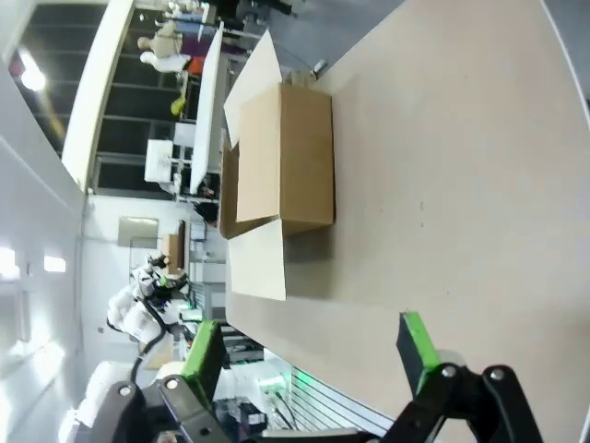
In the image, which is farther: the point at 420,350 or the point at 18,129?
the point at 18,129

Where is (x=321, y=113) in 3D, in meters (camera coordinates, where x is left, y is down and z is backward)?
(-0.038, -0.205, -0.571)

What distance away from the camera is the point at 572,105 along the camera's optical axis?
0.210 meters

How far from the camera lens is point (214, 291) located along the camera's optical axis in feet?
8.647

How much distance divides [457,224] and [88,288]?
5.750 metres

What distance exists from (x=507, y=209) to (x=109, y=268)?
5749 millimetres

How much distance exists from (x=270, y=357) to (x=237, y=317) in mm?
193

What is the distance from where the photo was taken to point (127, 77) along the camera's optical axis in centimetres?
489.8

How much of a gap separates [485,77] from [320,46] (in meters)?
2.426

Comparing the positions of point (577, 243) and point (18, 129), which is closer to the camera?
point (577, 243)

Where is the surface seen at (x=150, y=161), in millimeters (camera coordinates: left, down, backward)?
(2267, -1026, -4689)

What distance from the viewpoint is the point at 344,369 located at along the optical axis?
510mm

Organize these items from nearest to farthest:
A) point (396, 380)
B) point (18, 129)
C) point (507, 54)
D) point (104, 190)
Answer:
point (507, 54) < point (396, 380) < point (18, 129) < point (104, 190)

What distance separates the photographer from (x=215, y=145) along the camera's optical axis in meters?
1.840

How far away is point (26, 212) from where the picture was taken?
2641mm

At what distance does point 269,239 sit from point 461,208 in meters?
0.325

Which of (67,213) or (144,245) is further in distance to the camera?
(144,245)

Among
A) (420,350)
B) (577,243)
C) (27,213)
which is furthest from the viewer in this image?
(27,213)

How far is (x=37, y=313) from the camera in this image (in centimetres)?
288.3

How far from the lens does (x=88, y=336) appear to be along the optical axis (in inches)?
180.19

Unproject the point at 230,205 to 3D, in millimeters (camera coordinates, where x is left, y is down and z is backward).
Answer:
(167, -56, -791)

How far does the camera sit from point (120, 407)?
0.078 meters

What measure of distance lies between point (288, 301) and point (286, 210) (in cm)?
27.7
